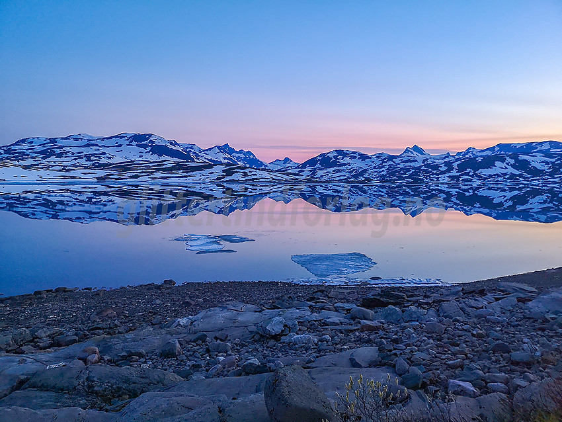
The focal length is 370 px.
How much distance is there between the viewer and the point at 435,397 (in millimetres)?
4047

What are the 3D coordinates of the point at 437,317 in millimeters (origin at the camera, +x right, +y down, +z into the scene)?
(3018, 2061, 7141)

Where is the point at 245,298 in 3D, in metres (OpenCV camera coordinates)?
(-1.00, 2.47, 10.45)

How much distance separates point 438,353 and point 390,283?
7553 mm

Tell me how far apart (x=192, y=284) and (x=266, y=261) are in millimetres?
4361

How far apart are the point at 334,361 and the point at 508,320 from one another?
345 centimetres

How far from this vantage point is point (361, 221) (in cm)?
2783

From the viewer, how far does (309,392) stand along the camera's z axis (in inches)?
136

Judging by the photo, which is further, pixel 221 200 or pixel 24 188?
pixel 24 188

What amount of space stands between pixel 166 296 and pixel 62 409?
6.64 m

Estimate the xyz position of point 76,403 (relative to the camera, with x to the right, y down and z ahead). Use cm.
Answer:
(-253, 238, 458)

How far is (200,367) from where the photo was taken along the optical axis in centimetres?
596

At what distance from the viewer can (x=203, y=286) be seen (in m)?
12.2

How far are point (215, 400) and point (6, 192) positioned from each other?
226ft

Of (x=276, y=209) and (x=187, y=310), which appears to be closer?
(x=187, y=310)

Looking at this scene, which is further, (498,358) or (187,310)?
(187,310)

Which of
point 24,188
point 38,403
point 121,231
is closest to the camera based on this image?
point 38,403

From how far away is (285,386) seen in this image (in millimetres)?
3414

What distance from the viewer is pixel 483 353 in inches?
204

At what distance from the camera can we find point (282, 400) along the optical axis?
129 inches

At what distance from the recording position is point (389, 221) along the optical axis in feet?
93.2

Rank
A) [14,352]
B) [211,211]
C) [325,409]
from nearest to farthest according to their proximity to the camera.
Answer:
[325,409], [14,352], [211,211]

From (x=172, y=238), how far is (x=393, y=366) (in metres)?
17.7
